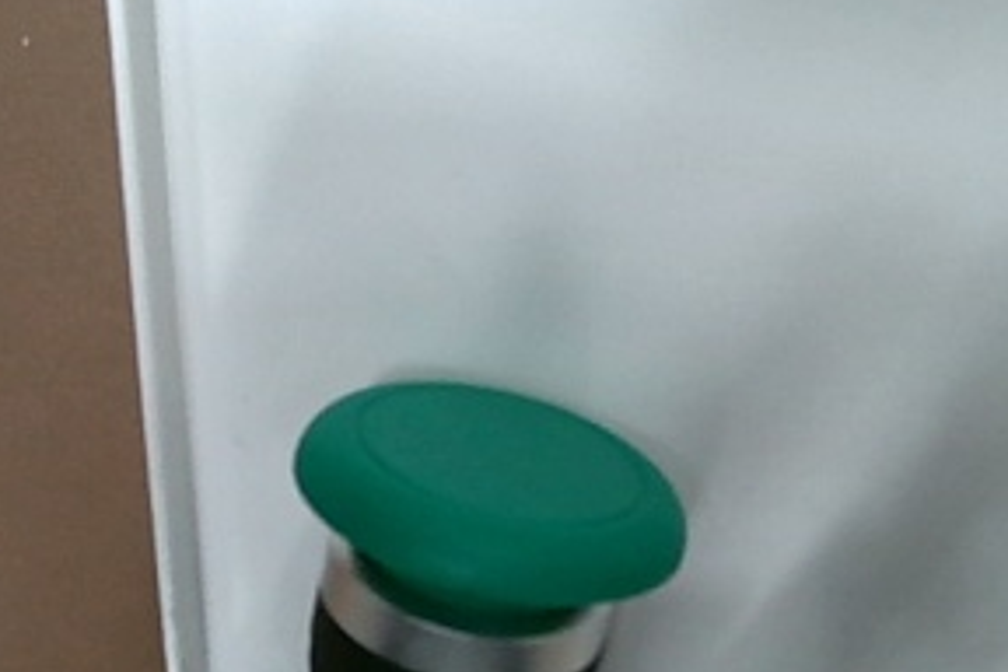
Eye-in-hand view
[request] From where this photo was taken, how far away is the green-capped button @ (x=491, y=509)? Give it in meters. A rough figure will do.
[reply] ~0.13 m
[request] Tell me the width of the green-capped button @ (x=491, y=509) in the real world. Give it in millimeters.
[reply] ~26 mm
